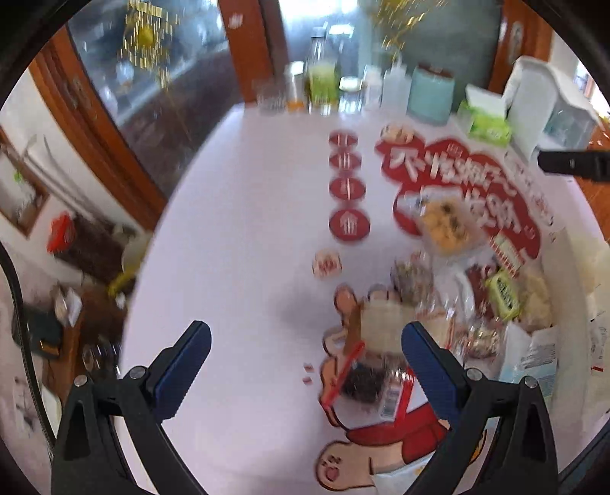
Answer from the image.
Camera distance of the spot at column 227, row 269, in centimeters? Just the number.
28.6
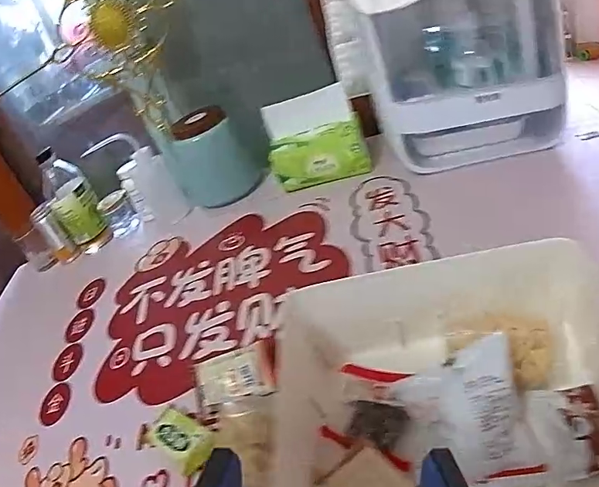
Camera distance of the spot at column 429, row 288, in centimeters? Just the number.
36.2
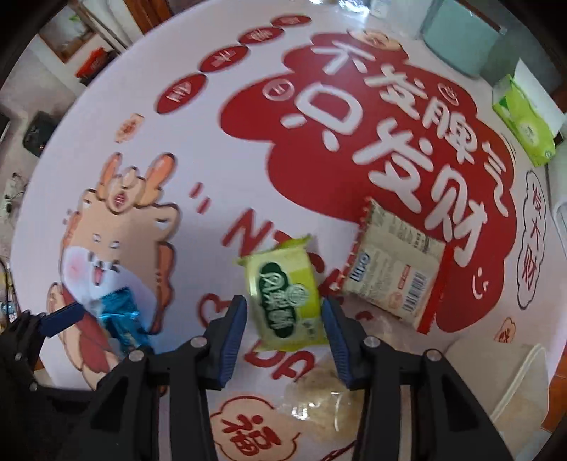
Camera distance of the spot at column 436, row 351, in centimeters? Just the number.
6.4
